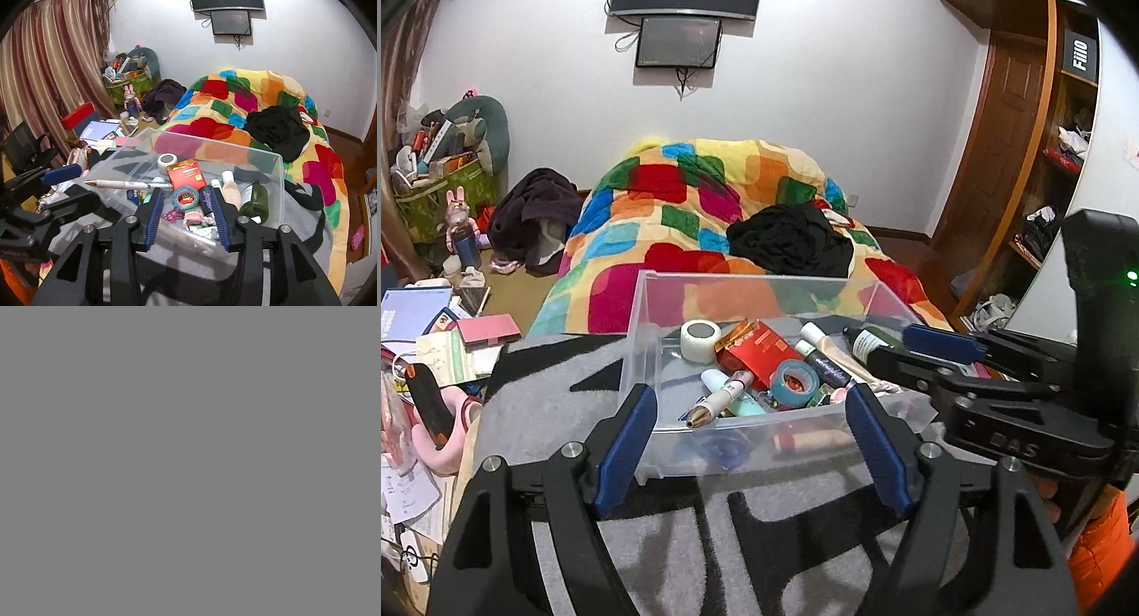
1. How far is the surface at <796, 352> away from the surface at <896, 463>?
About 22.9 cm, straight-line.
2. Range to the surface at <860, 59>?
129.8 cm or so.
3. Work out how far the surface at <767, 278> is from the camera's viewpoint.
Close to 28.7 cm.
